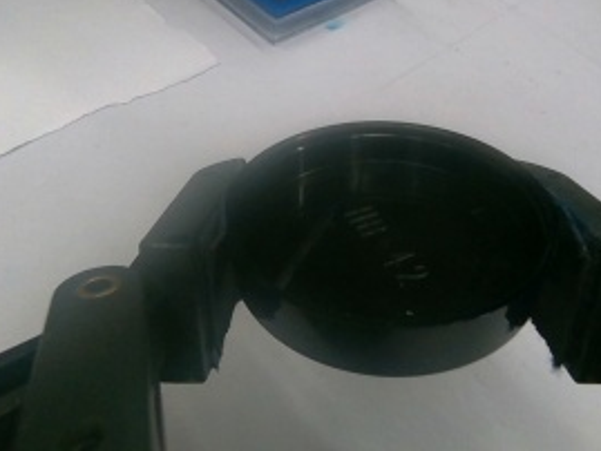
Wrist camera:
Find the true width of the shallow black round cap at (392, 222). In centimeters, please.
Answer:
5.7 centimeters
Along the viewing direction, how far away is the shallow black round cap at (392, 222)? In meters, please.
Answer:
0.107 meters
